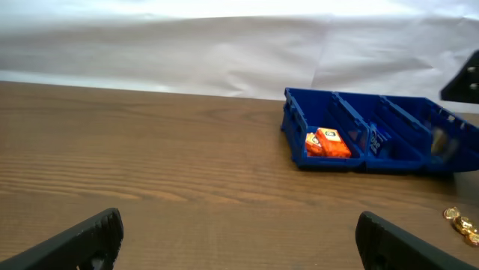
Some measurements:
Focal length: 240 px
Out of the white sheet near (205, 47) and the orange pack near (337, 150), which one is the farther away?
the white sheet
